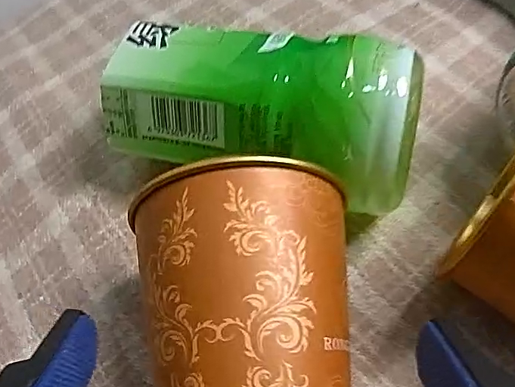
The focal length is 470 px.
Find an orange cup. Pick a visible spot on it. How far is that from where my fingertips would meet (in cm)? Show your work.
Where the fingertips would meet: pixel (255, 324), depth ≈ 12.9 cm
Orange cup: pixel (239, 240), depth ≈ 12.0 cm
Ahead = object depth - fingertip depth = 12.0 - 12.9 = -0.9 cm
Right of the fingertips ≈ -0.4 cm
Down from the fingertips ≈ -2.5 cm
Distance = √(ahead² + right² + down²) = √((-0.9)² + (-0.4)² + (-2.5)²) = 2.7 cm
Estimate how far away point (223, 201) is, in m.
0.12
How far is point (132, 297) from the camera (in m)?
0.18
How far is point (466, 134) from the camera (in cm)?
20.4
